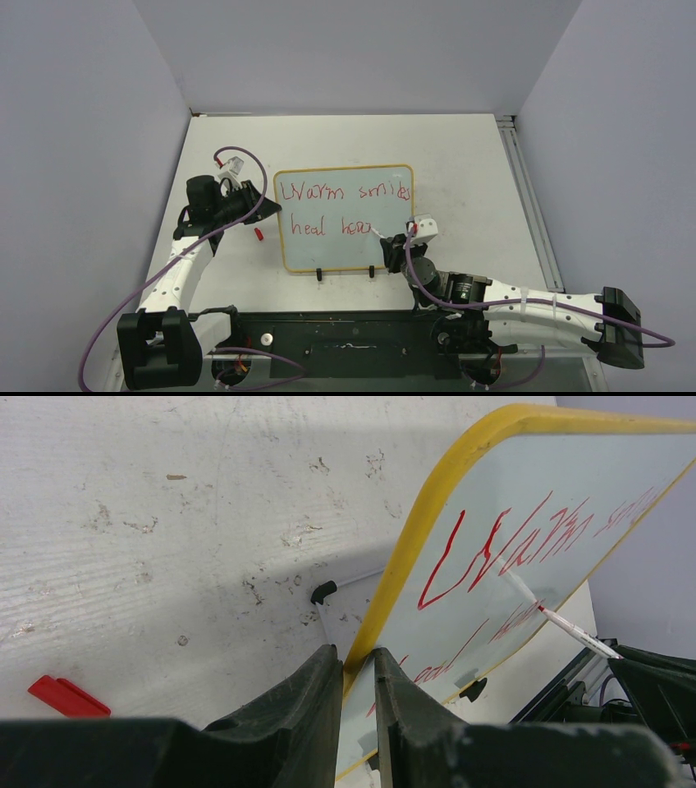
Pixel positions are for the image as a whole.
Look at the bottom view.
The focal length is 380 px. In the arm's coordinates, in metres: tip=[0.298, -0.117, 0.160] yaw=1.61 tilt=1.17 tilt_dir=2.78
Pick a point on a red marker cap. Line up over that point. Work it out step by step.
Red marker cap: pixel (67, 696)
Spot straight below the gripper: (355, 654)
Gap right in the image: about -0.080 m
Gap up in the image: about -0.024 m
Image right, in the arm's axes = (cos(yaw), sin(yaw)) = (cos(1.61), sin(1.61)) = (-0.039, 0.999)
Image up, in the arm's axes = (-sin(yaw), cos(yaw)) = (-0.999, -0.039)
Move = gap right * image right + gap up * image up = -0.080 * (-0.039, 0.999) + (-0.024) * (-0.999, -0.039) = (0.027, -0.079) m
Target = tip + move = (0.298, -0.117) + (0.027, -0.079) = (0.325, -0.196) m
Length of the move = sqrt(0.027^2 + (-0.079)^2) = 0.083 m
Already lined up (within 0.02 m)? 0.083 >= 0.02, so no
